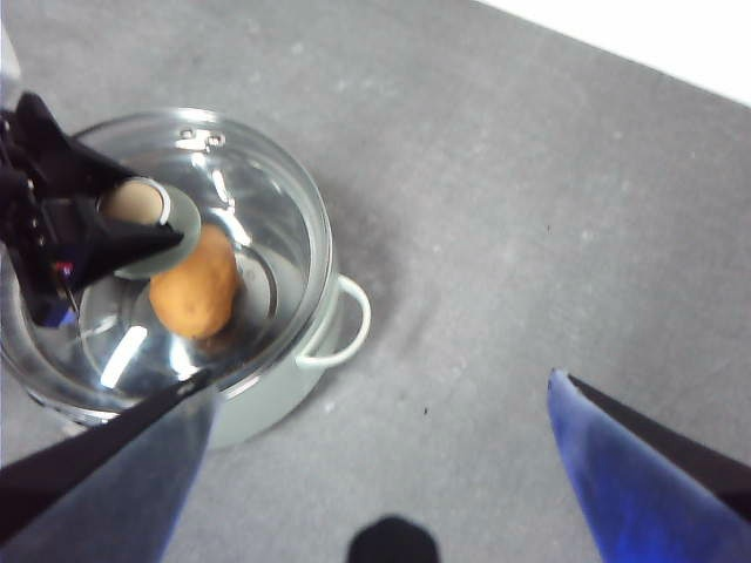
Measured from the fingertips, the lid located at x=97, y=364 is 37.4 centimeters away.
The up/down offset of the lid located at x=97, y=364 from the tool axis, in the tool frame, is 14.5 centimeters down.
